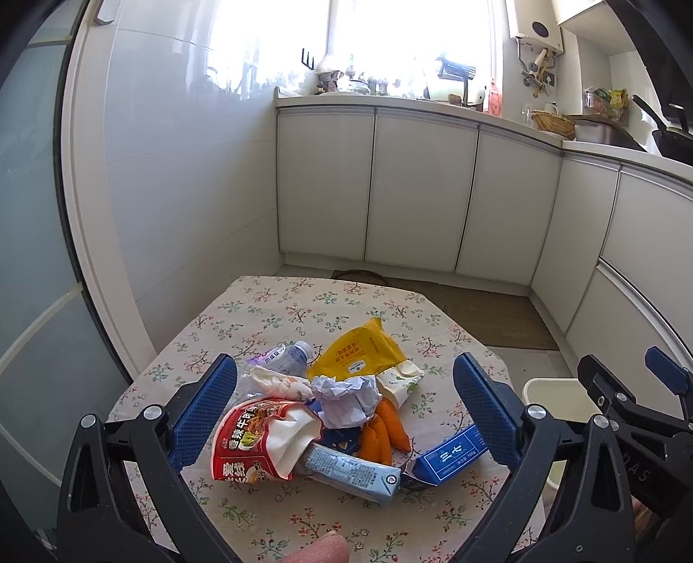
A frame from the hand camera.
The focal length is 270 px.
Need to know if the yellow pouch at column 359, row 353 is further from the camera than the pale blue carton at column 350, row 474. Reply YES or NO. YES.
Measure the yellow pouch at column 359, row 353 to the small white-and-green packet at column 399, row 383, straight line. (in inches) 2.7 in.
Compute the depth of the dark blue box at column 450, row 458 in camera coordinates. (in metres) 0.222 m.
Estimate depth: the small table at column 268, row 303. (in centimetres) 53.9 cm.
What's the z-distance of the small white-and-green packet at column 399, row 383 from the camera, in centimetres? 34.2 cm.
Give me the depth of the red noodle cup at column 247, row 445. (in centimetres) 20.5 cm.
